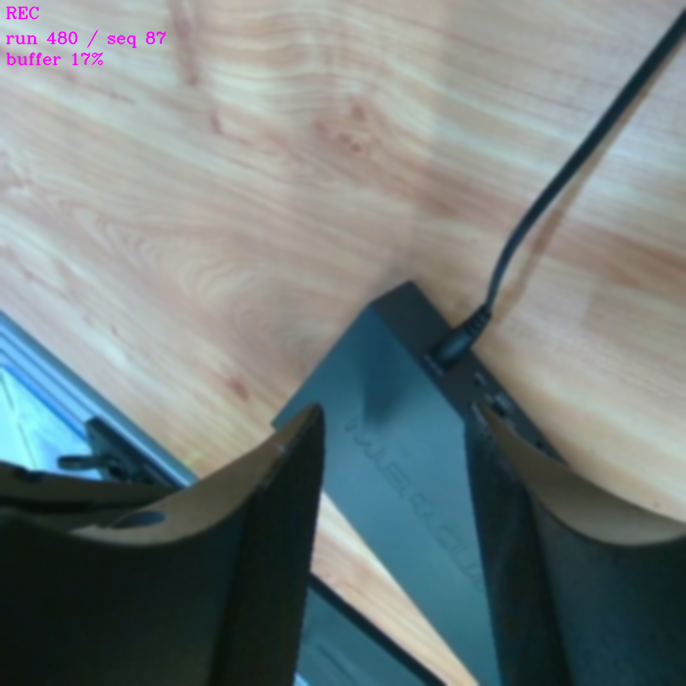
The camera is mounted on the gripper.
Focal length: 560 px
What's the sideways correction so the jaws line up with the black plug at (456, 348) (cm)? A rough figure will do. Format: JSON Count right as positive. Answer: {"right_cm": 2}
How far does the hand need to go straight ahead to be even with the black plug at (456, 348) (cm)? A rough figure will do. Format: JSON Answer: {"answer_cm": 3}
